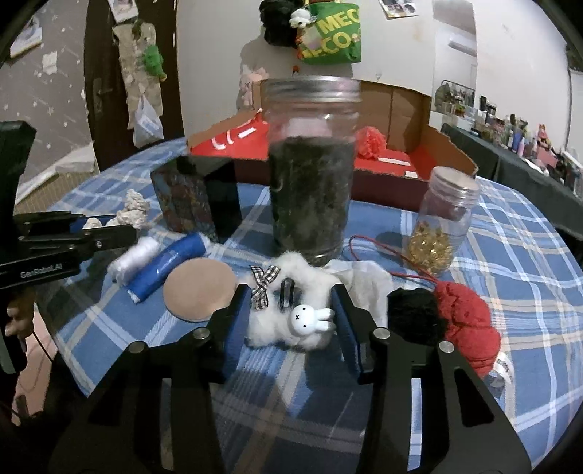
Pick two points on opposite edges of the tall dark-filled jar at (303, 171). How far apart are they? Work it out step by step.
True size ≈ 5.1 cm
Edge pixels: (270, 171), (353, 171)
Size in pixels = 353 − 270 = 83 px
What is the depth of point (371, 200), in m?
0.232
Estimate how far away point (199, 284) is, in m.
0.141
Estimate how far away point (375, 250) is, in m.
0.179
